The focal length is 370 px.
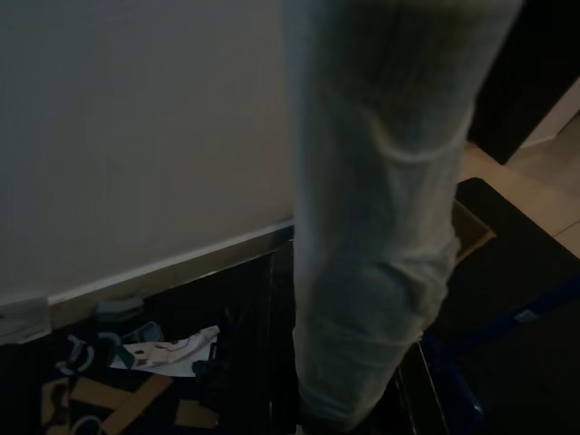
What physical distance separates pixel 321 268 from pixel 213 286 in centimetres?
77.8

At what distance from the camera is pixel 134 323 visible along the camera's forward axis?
69.0 centimetres

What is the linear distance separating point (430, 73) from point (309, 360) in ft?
0.152

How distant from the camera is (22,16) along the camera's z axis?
325mm

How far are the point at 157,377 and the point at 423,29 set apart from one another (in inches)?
28.40

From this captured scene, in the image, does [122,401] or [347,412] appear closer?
[347,412]

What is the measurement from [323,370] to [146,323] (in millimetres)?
715

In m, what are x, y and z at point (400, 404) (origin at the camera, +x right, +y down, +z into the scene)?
(0.018, 0.033, 0.064)

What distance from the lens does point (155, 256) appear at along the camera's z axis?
0.694 m

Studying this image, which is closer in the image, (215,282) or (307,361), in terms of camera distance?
(307,361)

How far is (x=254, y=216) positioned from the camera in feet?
2.547

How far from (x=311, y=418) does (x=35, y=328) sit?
0.725 m

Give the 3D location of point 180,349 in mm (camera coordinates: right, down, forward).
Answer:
(-206, 244, 669)

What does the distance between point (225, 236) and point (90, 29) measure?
474mm

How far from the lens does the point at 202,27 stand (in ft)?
1.372

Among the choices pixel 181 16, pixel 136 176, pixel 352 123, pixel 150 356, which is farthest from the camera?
pixel 150 356

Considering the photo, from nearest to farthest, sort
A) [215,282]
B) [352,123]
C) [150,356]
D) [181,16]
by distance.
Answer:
[352,123] → [181,16] → [150,356] → [215,282]

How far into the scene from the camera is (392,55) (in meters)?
0.037

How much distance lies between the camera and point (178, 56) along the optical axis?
1.401 ft

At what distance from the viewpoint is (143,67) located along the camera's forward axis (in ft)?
1.363

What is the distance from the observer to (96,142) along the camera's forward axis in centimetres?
45.3

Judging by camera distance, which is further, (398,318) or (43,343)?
(43,343)

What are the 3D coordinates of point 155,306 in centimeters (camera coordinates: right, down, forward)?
(-27.6, 18.3, 73.2)
